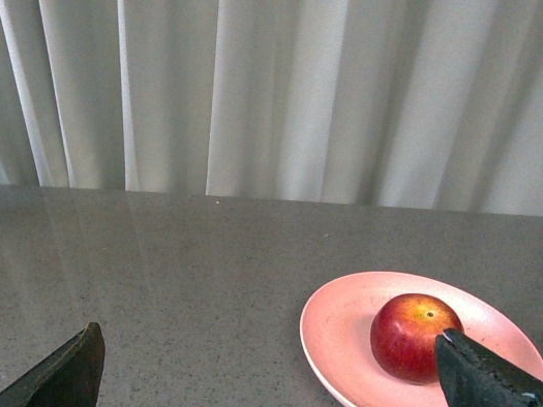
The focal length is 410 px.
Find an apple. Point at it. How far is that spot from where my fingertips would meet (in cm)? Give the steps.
Where the fingertips would meet: at (264, 340), depth ≈ 10.2 cm
Apple: at (406, 325), depth ≈ 35.7 cm
Forward = object depth - fingertip depth = 35.7 - 10.2 = 25.5 cm
Right of the fingertips ≈ 14.7 cm
Down from the fingertips ≈ 4.1 cm
Distance = sqrt(forward^2 + right^2 + down^2) = sqrt(25.5^2 + 14.7^2 + 4.1^2) = 29.7 cm
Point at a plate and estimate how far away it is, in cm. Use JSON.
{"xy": [367, 386], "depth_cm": 38.0}
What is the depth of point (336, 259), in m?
0.573
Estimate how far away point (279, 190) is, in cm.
75.3
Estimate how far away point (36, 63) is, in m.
0.657
